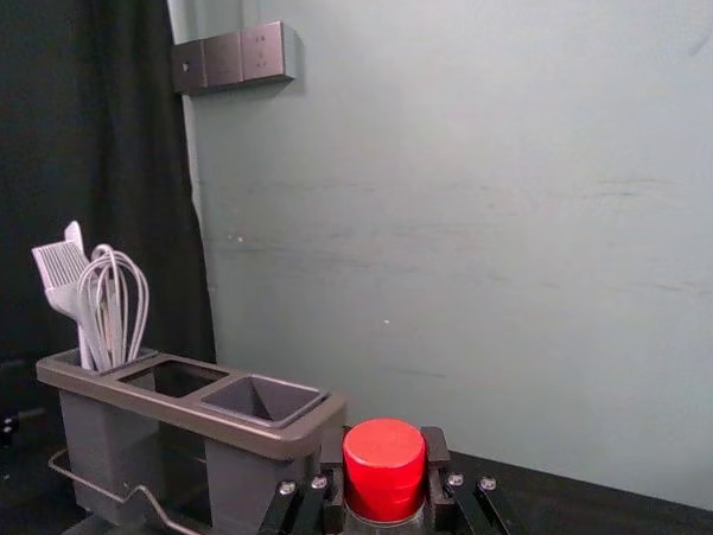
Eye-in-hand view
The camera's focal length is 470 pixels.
> Give me the range from the camera to the point at (13, 326). Use a full sentence.
From where the picture was taken, the point at (13, 326) is about 800 mm away.
> At what distance from the camera does the point at (178, 517) appear? Use a full sentence.
Looking through the camera, the point at (178, 517) is about 378 mm away.
> Along the viewing direction, how far away is the point at (643, 375)? Use a full sentence.
In this image, the depth of the point at (643, 375) is roughly 674 mm.
> What's the range from the camera to the point at (476, 298)? Use a full sentence.
The camera depth at the point at (476, 298) is 761 mm.
> distance from camera to the point at (267, 180)? Use a full sentence.
The point at (267, 180) appears at a camera distance of 898 mm.
> Would you say the point at (95, 331) lies more than 770 mm from where the camera is? Write 1 for yes and 0 for no.
0
> Need depth of the point at (58, 411) from the camera. Use a full sentence.
Seen from the camera, the point at (58, 411) lies at a depth of 601 mm.
